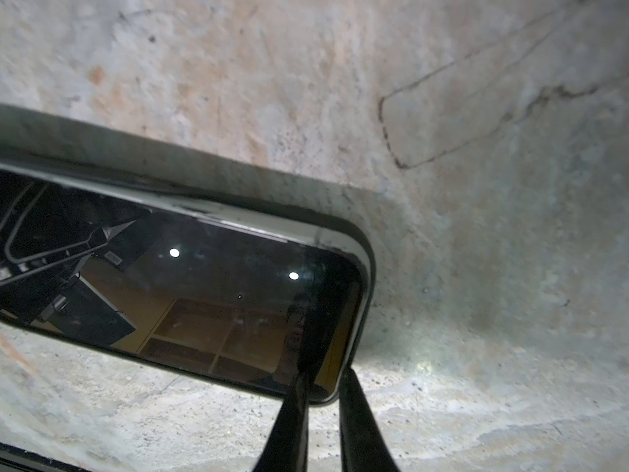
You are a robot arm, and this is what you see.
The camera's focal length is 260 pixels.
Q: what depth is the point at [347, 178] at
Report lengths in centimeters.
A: It's about 7.5 centimeters away.
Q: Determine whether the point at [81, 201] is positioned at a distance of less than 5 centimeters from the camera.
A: Nope
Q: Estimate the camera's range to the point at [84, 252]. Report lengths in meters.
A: It's 0.099 meters away.
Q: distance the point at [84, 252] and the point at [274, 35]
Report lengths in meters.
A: 0.097 meters
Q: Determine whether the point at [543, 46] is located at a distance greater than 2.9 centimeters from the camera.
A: Yep
